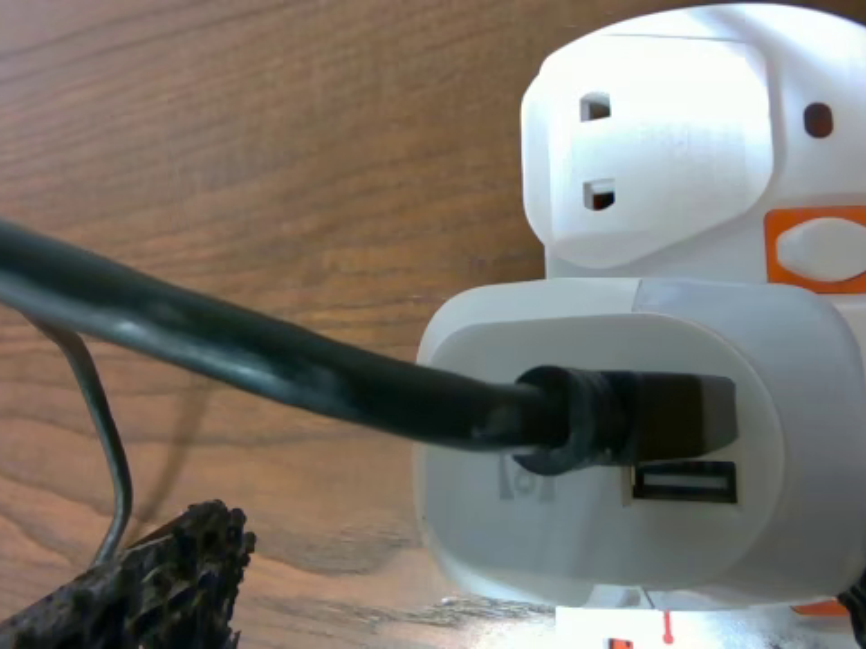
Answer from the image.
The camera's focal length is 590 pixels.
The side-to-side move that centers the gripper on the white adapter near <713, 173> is 4 centimeters to the right.
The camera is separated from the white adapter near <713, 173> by 11 centimeters.
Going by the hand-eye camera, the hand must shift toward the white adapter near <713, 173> up.
